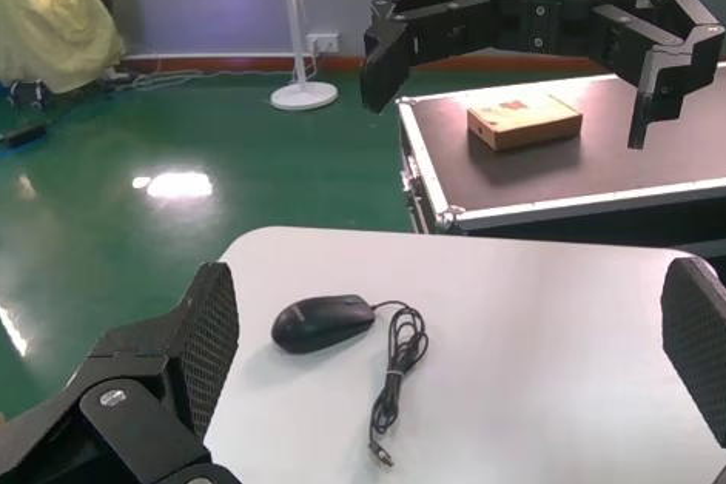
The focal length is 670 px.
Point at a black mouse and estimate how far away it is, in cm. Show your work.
Location: (319, 322)
Opposite edges: (272, 338), (370, 305)
Apparent size = sqrt((370 - 272)^2 + (338 - 305)^2) = 103 px
Real size ≈ 10.7 cm
Depth = focal length * real size / apparent size = 670 * 10.7 / 103 = 69.6 cm
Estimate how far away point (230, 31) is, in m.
3.884
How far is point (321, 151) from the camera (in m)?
3.164
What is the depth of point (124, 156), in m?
3.057
